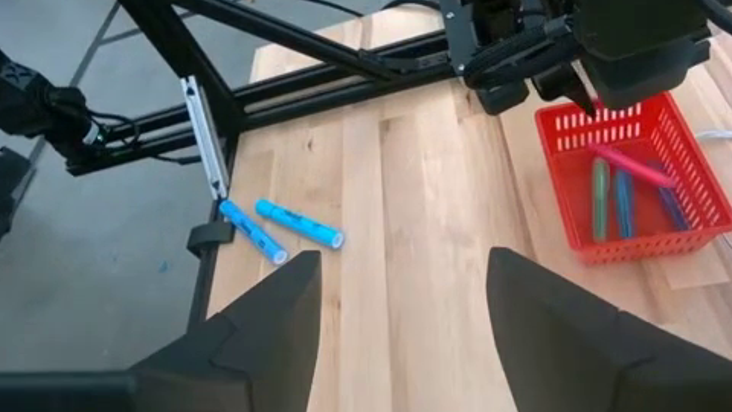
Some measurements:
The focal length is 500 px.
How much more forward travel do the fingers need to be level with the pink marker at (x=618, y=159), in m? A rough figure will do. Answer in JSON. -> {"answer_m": 0.33}
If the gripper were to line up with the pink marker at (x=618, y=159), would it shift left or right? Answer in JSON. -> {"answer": "right"}
